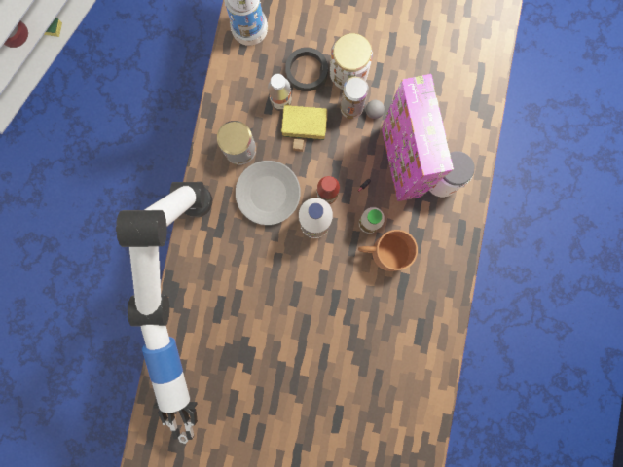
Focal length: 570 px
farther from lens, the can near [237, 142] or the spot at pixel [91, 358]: spot at pixel [91, 358]
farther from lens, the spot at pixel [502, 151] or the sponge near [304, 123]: spot at pixel [502, 151]
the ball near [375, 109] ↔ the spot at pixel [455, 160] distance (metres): 0.2
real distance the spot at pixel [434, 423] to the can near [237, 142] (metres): 0.8
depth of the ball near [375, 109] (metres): 1.3
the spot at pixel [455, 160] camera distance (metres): 1.2
